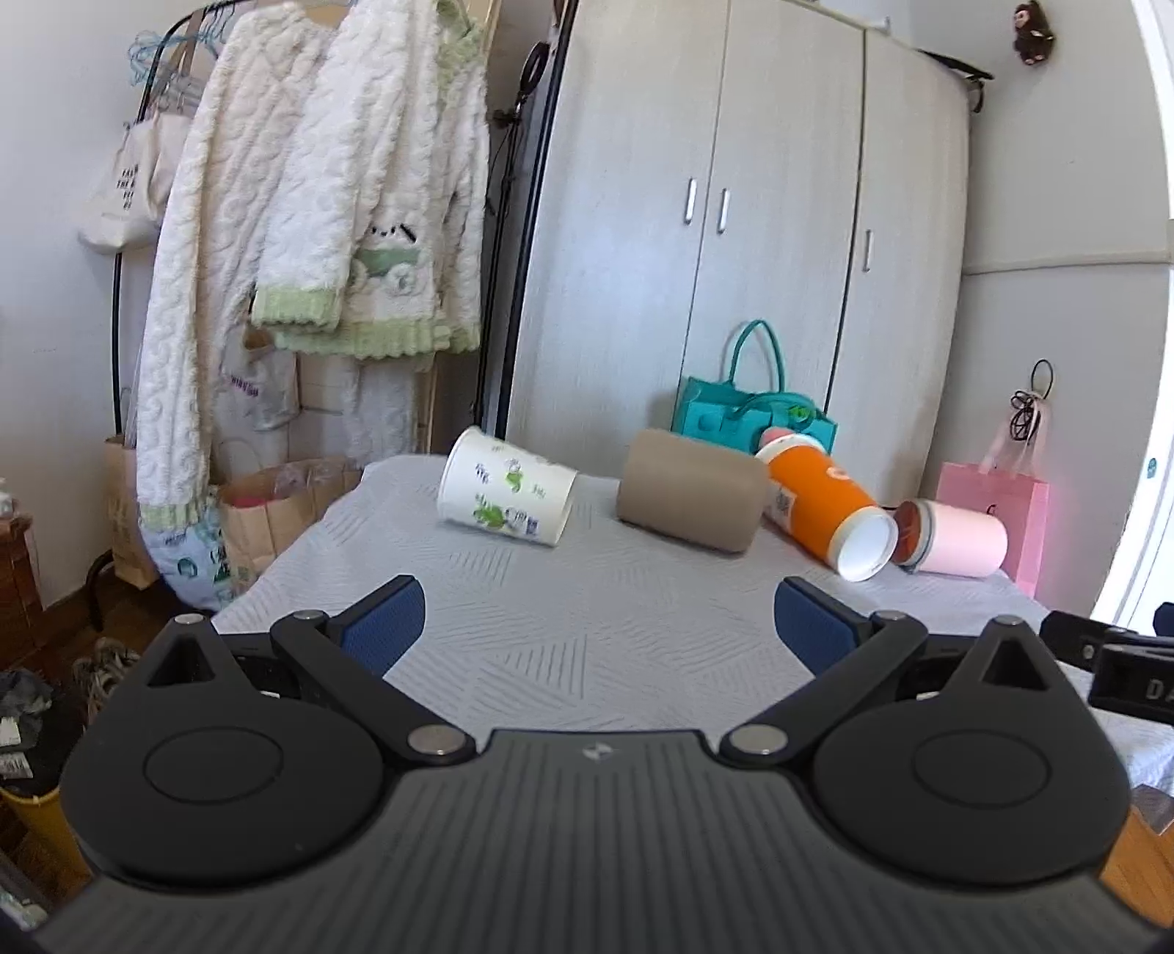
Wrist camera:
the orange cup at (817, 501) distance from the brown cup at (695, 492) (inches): 4.1
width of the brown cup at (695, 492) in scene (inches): 2.8
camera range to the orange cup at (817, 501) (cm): 40.3
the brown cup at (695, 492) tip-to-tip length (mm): 104
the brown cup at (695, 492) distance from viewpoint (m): 0.384
